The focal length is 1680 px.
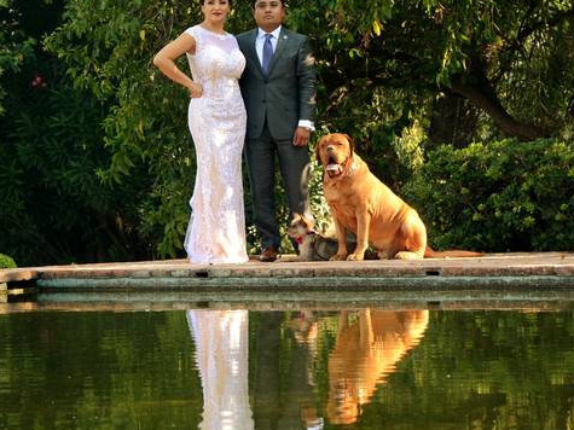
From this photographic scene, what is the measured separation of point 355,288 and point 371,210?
1.36 metres

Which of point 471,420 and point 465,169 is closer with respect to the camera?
point 471,420

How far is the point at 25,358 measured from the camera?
32.0 feet

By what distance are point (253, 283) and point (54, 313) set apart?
2.38 m

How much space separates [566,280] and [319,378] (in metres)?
6.44

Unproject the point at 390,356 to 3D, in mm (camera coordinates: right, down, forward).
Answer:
(561, 766, 9054)

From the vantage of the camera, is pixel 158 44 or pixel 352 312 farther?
pixel 158 44

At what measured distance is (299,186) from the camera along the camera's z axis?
53.7ft

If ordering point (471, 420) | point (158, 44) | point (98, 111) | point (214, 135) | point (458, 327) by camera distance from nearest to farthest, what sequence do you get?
1. point (471, 420)
2. point (458, 327)
3. point (214, 135)
4. point (158, 44)
5. point (98, 111)

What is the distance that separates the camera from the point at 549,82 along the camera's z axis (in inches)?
843

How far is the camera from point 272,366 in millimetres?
8711

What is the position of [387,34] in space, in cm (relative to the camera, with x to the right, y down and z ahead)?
(121, -217, 2021)

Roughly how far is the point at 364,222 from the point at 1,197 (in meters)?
10.9

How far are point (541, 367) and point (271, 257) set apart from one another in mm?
8079

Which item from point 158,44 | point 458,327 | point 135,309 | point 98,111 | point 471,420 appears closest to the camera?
point 471,420

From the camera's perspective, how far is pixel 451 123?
996 inches

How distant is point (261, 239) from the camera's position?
54.6 feet

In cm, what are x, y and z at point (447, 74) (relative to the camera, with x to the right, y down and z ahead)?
(168, -147, 1761)

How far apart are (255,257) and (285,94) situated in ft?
6.31

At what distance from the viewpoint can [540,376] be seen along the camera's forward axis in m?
8.09

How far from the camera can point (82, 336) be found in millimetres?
11033

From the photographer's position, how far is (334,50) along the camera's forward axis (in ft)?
65.5
